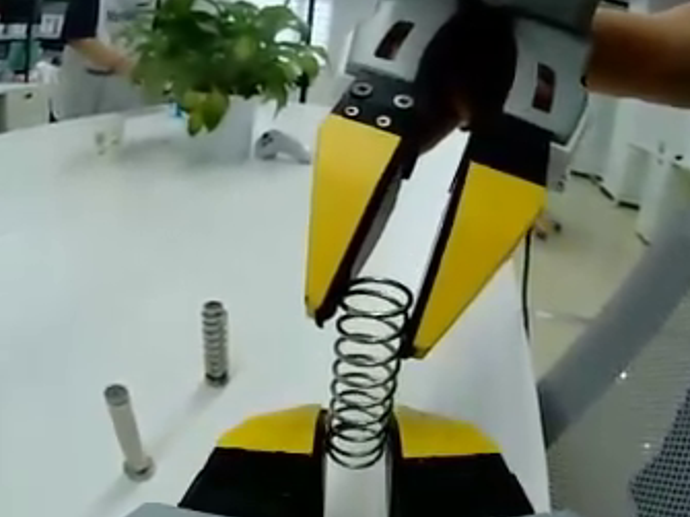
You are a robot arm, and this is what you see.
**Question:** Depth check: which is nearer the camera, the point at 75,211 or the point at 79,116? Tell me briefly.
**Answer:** The point at 75,211 is closest.

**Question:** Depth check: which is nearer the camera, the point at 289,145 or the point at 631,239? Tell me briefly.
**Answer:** The point at 289,145 is closest.

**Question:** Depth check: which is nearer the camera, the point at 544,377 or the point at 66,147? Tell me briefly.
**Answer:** The point at 544,377 is closest.

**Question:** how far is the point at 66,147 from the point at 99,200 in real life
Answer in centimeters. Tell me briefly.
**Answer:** Straight line: 40.1 cm.

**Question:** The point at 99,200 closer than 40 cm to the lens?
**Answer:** No.

